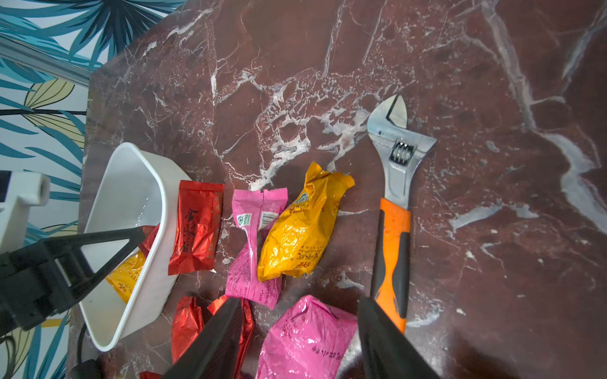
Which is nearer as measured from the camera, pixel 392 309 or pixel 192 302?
pixel 392 309

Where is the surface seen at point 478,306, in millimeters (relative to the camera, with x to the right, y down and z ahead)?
(131, 81, 154)

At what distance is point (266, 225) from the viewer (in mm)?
190

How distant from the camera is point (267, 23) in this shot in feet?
0.889

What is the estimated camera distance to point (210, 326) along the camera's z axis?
7.4 cm

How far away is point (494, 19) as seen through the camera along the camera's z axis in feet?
0.533

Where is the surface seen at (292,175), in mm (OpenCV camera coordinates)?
(-6, -12, 236)

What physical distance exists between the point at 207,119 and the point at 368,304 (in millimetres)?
309

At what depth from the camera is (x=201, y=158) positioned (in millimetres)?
313

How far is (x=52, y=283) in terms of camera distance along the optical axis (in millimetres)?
198

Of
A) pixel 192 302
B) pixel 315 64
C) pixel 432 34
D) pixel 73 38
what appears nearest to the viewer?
pixel 432 34

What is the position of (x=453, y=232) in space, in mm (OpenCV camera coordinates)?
(120, 33, 164)

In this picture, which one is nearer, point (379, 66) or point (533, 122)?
point (533, 122)

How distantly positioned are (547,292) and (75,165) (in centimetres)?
87.3

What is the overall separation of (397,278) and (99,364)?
576 mm

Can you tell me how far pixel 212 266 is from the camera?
0.285 m

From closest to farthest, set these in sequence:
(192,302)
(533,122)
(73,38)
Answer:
(533,122) < (192,302) < (73,38)

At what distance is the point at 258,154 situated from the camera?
0.262m

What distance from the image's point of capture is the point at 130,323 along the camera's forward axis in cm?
27.3

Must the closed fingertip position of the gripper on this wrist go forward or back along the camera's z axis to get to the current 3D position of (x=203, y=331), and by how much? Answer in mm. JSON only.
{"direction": "back", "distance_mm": 23}

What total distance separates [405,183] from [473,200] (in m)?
0.048

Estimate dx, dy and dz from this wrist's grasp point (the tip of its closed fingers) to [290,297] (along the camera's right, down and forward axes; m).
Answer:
(-0.008, 0.059, 0.132)

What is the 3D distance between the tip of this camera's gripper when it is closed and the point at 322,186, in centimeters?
9.3

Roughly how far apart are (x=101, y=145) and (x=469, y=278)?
26.52 inches

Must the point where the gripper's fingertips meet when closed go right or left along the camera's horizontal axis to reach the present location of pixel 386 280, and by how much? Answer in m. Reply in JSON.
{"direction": "right", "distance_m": 0.071}

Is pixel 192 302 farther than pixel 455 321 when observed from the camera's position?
Yes

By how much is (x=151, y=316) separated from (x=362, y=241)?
0.319 metres
